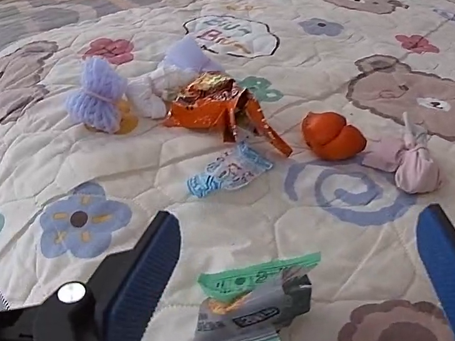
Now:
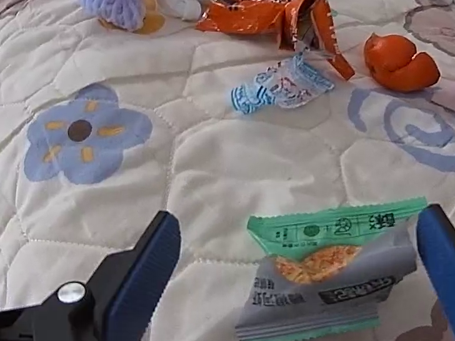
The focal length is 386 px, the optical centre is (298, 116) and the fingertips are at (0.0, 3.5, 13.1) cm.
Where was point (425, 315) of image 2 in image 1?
[333, 337]
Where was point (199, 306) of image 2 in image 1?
[168, 336]
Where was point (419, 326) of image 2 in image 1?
out of view
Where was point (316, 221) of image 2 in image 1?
[243, 274]
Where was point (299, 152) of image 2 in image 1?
[241, 223]
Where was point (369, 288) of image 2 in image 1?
[263, 316]
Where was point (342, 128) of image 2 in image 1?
[277, 200]
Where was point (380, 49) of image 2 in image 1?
[314, 126]
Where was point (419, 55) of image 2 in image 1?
[347, 127]
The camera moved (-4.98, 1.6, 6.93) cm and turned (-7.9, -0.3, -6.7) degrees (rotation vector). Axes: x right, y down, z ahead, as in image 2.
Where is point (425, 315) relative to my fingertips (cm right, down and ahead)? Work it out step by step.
In image 1: (333, 337)
Lens distortion: too large to triangulate
Estimated depth ~ 15.2 cm
Right of the camera ~ 5.8 cm
Down from the camera ~ 9.1 cm
Offset = (right, down, depth) - fingertips = (5.8, 9.1, 15.2) - (0.0, 3.5, 13.1) = (5.8, 5.6, 2.1) cm
Between the fingers? no
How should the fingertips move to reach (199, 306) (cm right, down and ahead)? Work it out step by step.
In image 1: (168, 336)
Lens distortion: too large to triangulate
Estimated depth ~ 14.5 cm
Right of the camera ~ -4.2 cm
Down from the camera ~ 8.0 cm
Offset = (right, down, depth) - fingertips = (-4.2, 8.0, 14.5) - (0.0, 3.5, 13.1) = (-4.2, 4.5, 1.4) cm
Between the fingers? no
